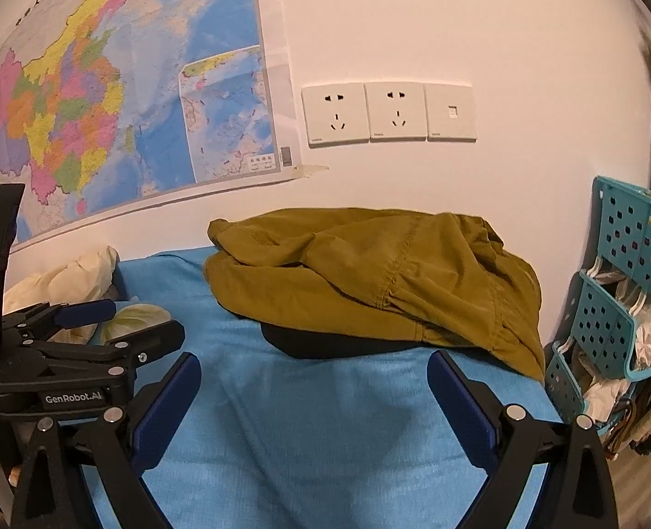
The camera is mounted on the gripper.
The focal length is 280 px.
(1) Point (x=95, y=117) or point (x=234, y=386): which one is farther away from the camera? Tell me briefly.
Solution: Ranking point (x=95, y=117) and point (x=234, y=386) by depth, the farther comes out as point (x=95, y=117).
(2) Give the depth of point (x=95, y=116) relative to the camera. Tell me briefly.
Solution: The distance from the camera to point (x=95, y=116) is 323 mm.
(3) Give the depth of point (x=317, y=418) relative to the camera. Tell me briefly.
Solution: Point (x=317, y=418) appears at a camera distance of 180 mm.
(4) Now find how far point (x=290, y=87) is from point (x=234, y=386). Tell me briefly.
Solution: The real-world distance between point (x=234, y=386) and point (x=290, y=87) is approximately 373 mm.
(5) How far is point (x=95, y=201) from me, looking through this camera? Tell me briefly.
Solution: The camera sees point (x=95, y=201) at a depth of 385 mm.
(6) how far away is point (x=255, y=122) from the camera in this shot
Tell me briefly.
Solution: The camera is separated from point (x=255, y=122) by 358 mm.
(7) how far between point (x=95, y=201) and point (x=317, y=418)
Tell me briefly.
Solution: Taking depth into account, point (x=95, y=201) and point (x=317, y=418) are 517 mm apart.
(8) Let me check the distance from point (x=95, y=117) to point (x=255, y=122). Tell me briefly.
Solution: The actual distance between point (x=95, y=117) and point (x=255, y=122) is close to 311 mm.
